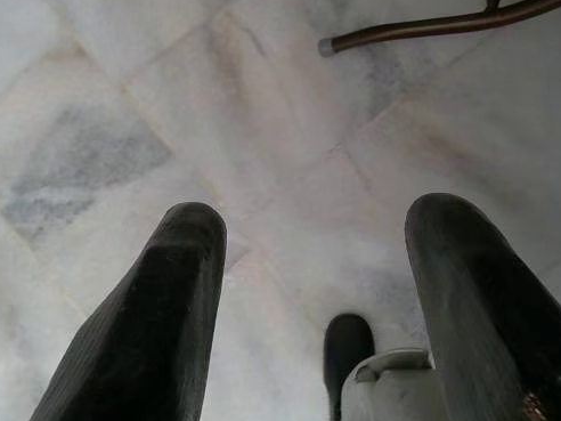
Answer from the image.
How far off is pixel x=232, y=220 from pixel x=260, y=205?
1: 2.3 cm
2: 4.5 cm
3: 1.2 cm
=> 2: 4.5 cm
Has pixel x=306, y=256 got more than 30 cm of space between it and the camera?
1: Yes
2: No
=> 1: Yes
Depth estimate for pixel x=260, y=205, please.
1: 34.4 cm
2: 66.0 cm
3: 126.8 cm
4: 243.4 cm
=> 2: 66.0 cm
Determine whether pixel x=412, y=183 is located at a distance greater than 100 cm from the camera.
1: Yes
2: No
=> 2: No
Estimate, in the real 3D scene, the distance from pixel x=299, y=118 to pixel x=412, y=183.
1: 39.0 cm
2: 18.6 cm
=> 2: 18.6 cm
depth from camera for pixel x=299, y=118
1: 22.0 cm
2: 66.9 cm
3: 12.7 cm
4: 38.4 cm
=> 2: 66.9 cm
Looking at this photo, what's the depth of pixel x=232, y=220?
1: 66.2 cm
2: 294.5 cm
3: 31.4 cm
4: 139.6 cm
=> 1: 66.2 cm
